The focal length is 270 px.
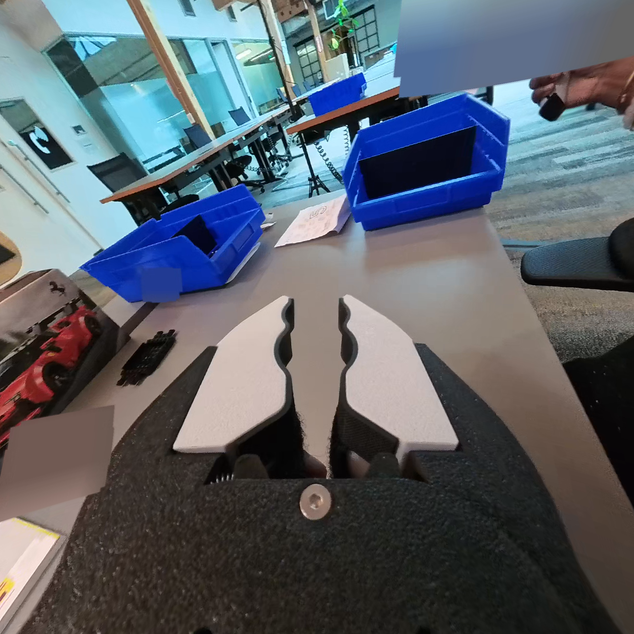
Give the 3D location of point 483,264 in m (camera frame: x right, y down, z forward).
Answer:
(0.190, -0.060, 0.303)

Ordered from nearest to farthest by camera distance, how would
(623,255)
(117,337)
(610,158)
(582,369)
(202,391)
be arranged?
(202,391), (582,369), (623,255), (117,337), (610,158)

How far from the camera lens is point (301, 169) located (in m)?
4.124

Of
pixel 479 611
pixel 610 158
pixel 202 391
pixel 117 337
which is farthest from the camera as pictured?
pixel 610 158

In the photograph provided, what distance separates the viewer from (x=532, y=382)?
19.5 centimetres

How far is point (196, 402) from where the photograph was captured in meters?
0.074

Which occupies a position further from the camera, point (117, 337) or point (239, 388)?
point (117, 337)

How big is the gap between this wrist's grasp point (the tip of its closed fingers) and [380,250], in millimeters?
285

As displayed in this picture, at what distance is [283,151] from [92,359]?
546.7 cm

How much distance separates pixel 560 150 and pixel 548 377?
2633 millimetres

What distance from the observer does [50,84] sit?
3875mm

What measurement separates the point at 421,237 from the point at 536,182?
77.39 inches

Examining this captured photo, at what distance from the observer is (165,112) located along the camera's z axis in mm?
4903

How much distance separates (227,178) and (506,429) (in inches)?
145.78

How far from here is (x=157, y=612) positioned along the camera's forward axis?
0.126 feet

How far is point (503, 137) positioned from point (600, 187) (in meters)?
1.804

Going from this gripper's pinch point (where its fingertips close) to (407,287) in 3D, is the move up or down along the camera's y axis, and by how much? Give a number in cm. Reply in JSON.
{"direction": "up", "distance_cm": 2.6}

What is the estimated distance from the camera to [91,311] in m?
0.388

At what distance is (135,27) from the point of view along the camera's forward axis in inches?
172.73

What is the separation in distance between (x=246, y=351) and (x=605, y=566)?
195mm

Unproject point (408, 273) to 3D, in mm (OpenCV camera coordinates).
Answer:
(115, -55, 335)

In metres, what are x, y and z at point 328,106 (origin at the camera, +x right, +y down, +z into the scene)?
(0.061, -1.167, 1.477)

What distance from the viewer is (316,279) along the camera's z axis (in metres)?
0.392

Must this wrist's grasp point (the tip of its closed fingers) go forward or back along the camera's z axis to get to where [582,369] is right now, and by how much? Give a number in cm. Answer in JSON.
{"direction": "forward", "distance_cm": 7.0}

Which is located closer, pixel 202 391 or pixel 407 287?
pixel 202 391

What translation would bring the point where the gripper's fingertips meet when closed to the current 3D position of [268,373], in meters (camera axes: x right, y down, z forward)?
(-0.015, 0.026, -0.061)

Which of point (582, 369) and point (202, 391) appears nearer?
point (202, 391)
